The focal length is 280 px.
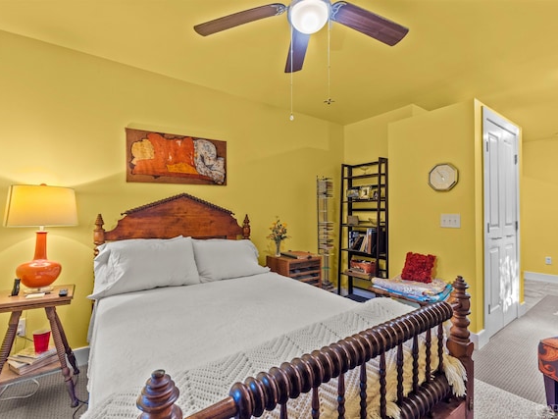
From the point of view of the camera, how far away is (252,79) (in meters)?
2.84

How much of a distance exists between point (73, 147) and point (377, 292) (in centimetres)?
315

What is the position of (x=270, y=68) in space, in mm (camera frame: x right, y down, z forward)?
(-84, -1303, 2610)

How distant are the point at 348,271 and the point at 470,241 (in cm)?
150

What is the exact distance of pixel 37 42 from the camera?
223cm

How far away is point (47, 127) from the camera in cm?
226

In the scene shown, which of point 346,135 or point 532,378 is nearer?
point 532,378

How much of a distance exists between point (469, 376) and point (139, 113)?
3.06m

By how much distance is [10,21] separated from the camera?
201 centimetres

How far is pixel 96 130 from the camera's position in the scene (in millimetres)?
2452

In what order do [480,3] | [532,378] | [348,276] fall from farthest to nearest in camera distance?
[348,276]
[532,378]
[480,3]

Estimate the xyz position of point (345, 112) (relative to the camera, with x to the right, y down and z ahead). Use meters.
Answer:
(0.88, -1.29, 3.76)

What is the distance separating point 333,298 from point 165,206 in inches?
70.1

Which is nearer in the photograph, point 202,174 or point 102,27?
point 102,27

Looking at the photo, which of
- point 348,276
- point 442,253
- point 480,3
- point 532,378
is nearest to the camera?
point 480,3

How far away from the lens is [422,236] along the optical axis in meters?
3.08

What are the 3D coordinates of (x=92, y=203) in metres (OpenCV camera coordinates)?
(-1.61, -0.05, 2.42)

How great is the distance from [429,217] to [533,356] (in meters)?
1.45

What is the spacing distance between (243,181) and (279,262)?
102cm

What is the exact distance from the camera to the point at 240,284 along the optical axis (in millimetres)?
2278

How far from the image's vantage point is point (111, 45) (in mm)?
2272

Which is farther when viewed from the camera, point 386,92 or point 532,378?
point 386,92

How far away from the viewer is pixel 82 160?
239cm
